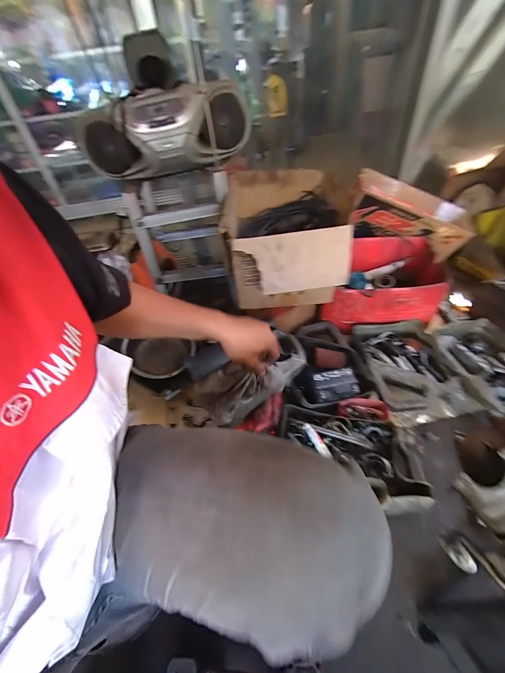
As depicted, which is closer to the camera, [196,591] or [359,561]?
[359,561]

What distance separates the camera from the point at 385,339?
0.93 m

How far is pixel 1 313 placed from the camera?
0.19 metres

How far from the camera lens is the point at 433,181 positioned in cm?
128.6

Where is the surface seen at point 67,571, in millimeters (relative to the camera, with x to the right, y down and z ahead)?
(-159, 202, 238)

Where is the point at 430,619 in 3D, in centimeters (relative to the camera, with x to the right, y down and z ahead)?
(31.6, 50.1, 49.2)

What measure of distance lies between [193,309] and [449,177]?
4.665ft

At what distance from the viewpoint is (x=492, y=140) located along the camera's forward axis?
4.488ft

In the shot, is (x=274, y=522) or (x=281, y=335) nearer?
(x=274, y=522)

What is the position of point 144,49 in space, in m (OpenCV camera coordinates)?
(-0.282, -0.750, 0.718)

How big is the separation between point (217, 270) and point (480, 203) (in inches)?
45.46

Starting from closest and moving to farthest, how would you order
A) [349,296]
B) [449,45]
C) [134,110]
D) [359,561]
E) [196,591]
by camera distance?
1. [359,561]
2. [196,591]
3. [134,110]
4. [349,296]
5. [449,45]

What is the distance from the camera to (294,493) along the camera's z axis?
0.700 ft

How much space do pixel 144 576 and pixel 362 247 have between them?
1.12m

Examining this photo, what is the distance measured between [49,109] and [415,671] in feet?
8.99

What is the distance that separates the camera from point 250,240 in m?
0.59

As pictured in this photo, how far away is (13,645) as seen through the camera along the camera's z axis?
0.726ft

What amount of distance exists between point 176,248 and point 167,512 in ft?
3.64

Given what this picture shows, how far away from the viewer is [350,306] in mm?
873

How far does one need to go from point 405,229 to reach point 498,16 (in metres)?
0.64

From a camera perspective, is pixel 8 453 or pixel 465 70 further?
pixel 465 70

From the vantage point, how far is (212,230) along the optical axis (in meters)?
1.11

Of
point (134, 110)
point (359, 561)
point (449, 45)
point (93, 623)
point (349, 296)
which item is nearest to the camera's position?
point (359, 561)
